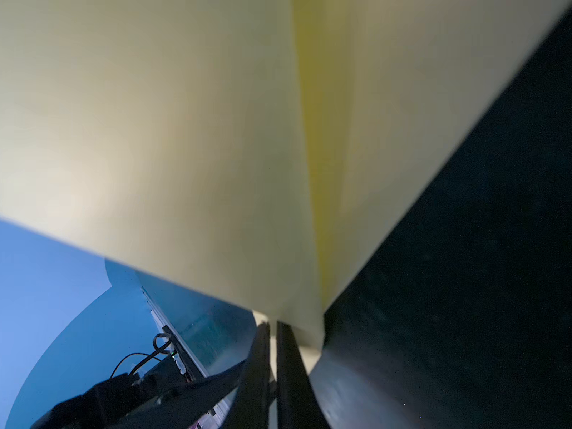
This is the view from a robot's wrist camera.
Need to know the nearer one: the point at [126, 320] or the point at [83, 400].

point at [83, 400]

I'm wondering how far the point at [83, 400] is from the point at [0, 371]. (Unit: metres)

0.650

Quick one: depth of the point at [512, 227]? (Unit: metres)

0.042

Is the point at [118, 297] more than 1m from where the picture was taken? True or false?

False

